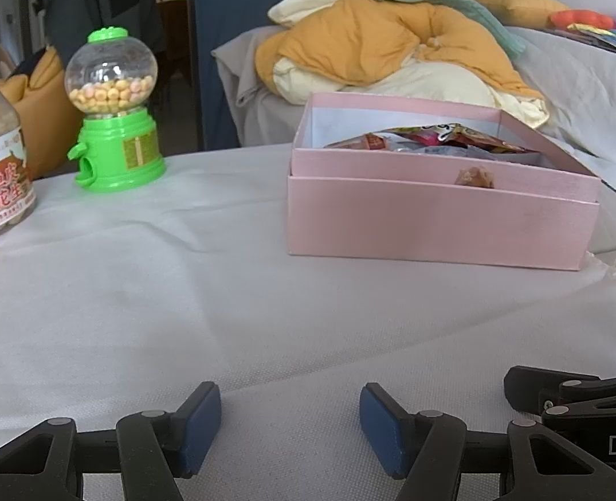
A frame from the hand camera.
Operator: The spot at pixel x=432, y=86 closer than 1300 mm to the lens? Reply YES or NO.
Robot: YES.
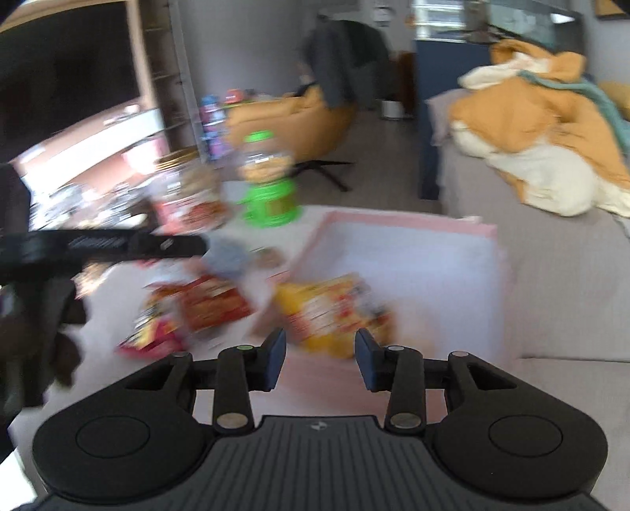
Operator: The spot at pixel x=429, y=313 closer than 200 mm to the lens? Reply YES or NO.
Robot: NO.
